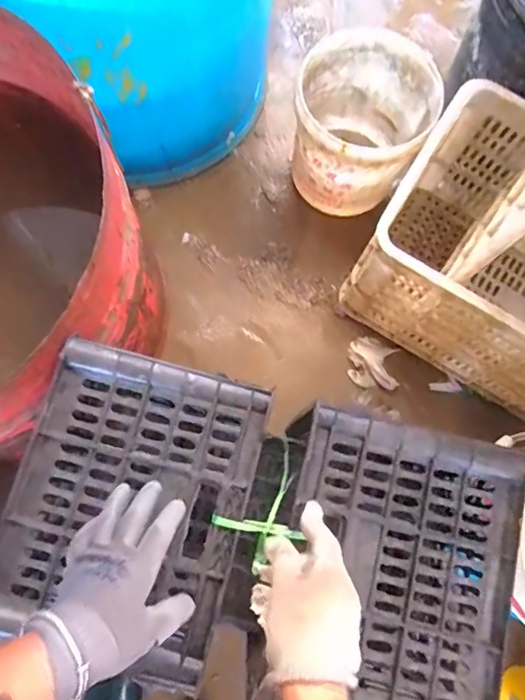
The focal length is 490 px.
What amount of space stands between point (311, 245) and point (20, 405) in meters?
0.635

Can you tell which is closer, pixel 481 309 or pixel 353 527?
pixel 353 527

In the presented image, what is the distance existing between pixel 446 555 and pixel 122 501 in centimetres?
31.6

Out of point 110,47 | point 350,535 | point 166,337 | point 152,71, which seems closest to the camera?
point 350,535

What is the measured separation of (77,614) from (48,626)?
0.83 inches

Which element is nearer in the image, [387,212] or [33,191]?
[387,212]

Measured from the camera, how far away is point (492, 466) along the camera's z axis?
0.493m

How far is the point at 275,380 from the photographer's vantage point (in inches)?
36.49

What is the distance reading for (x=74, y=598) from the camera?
373 millimetres

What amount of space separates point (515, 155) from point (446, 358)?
37.0 cm

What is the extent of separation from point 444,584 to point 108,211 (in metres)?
0.510

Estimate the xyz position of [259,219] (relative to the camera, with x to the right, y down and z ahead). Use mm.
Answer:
(-7, -268, 1011)

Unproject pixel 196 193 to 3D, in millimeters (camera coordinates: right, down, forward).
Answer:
(-137, -325, 1022)

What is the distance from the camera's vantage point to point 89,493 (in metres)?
0.484

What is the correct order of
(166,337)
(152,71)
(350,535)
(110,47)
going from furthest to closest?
(166,337)
(152,71)
(110,47)
(350,535)

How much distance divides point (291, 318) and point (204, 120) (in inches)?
15.72

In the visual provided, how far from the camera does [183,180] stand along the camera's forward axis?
3.362 feet

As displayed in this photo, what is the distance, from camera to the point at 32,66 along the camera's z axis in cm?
72.2

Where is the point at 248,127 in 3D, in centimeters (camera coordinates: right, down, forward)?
(-2.9, -47.5, 105.1)

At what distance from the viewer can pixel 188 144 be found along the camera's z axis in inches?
37.14

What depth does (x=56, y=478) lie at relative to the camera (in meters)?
0.487

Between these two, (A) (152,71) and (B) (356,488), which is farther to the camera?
(A) (152,71)

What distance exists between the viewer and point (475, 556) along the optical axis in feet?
1.603
